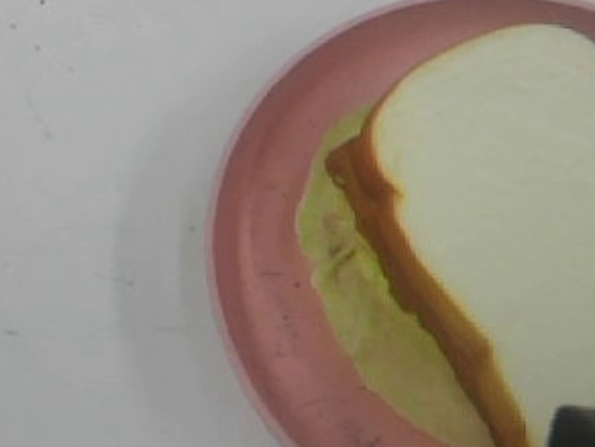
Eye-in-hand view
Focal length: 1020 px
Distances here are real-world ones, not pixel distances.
- The spot at pixel (x=490, y=311) from the spot at pixel (x=276, y=382), distance? Roughly is fine.
- 8 cm.
- Estimate how far from the lens the spot at pixel (x=164, y=41) is. Roughly is fine.
- 40 cm.
- Compute the depth of the pink plate @ (x=257, y=280) in camera coordinates. Roughly is fine. Write None for anything that's not in the picture.
- 35 cm.
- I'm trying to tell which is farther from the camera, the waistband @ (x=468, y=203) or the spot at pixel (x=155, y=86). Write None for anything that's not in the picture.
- None
- Find the white-bread sandwich. Give the pixel, then the depth in cm. Write None for anything that's not in the picture.
- (x=581, y=237), 32 cm
- From this vantage point, how far off is the lettuce @ (x=343, y=250)? Roughly is fine. Write None for anything that's not in the picture.
- 34 cm.
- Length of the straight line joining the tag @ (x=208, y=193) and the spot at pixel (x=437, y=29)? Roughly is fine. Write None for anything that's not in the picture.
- None
